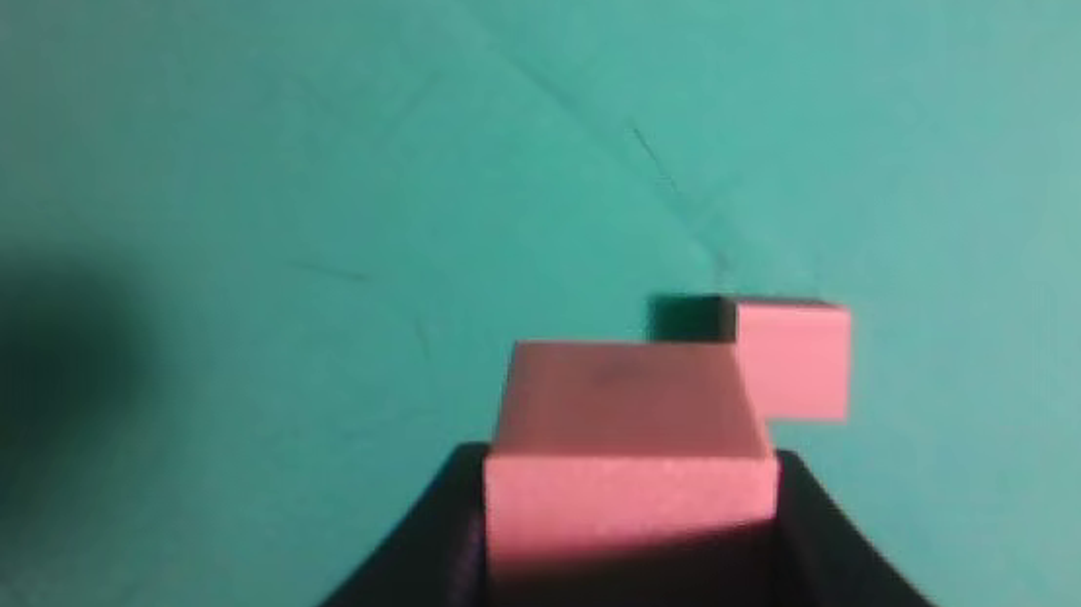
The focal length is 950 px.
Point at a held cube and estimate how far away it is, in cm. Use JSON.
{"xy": [795, 358], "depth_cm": 25.0}
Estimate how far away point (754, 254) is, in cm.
27.9
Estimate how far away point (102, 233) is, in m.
0.263
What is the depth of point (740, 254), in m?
0.278
